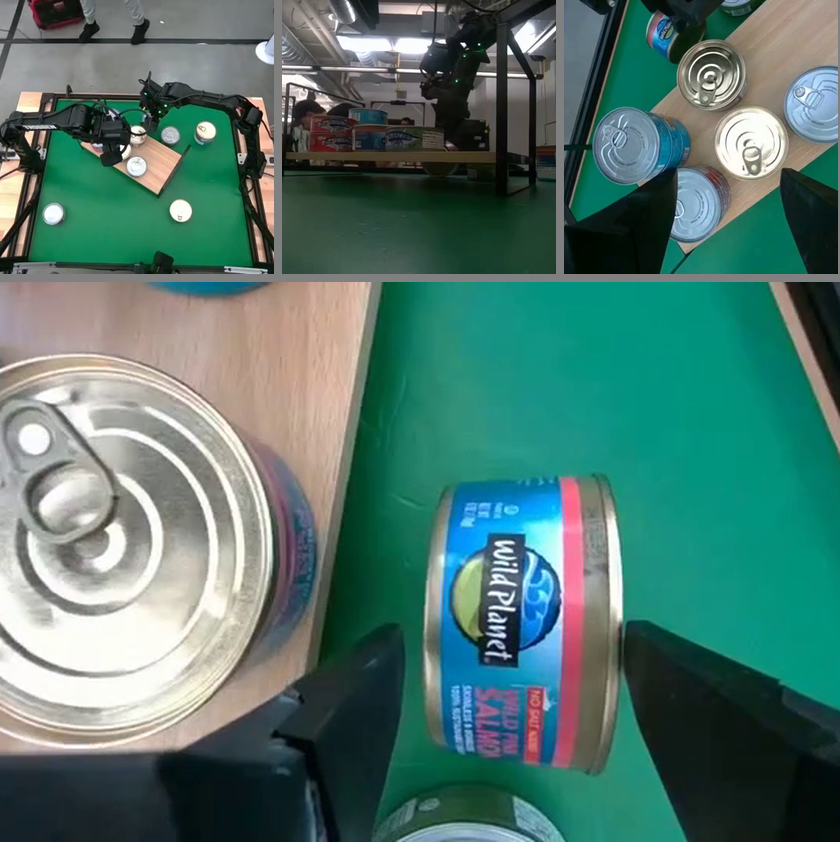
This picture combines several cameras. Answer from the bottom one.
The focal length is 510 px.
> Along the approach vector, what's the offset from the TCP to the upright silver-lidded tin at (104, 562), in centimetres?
0.6 centimetres
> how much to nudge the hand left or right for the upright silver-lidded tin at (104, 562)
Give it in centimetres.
Left: 8.7 centimetres
